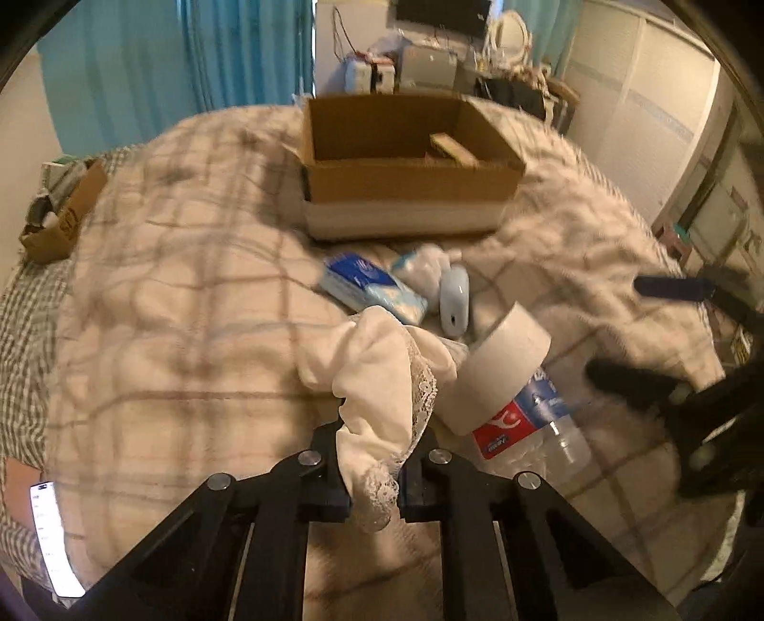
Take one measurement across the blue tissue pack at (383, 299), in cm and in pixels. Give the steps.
Real size ≈ 7.5 cm
Opposite edges: (326, 263), (420, 322)
Size in the image = √((420 − 326)² + (322 − 263)²) = 111 px
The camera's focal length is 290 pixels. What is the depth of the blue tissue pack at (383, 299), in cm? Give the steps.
Depth = focal length × real size ÷ size in the image = 290 × 7.5 ÷ 111 = 19.6 cm
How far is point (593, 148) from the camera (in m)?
1.763
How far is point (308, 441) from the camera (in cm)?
12.0
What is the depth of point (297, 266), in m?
0.208
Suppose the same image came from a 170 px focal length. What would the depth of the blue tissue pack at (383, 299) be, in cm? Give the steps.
Depth = focal length × real size ÷ size in the image = 170 × 7.5 ÷ 111 = 11.5 cm
